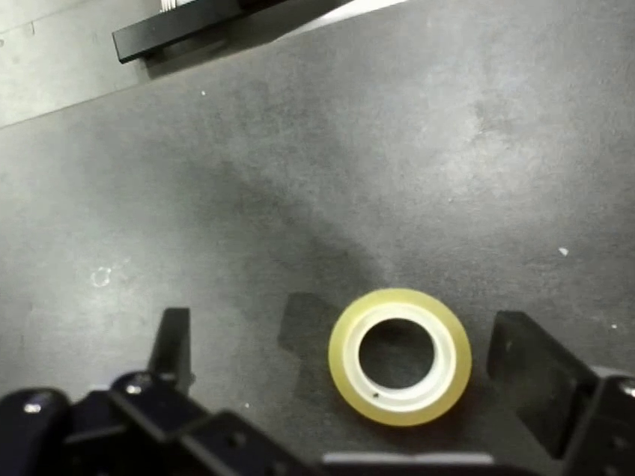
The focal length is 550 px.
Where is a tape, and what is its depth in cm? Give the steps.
Location: (400, 301)
Endpoints: (327, 357), (472, 357)
Size in pixels = 472 − 327 = 145 px
Physical size ≈ 4.7 cm
Depth = focal length × physical size ÷ size in pixels = 550 × 4.7 ÷ 145 = 17.8 cm
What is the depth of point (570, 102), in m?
0.187
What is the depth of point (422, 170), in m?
0.197
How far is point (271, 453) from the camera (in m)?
0.087
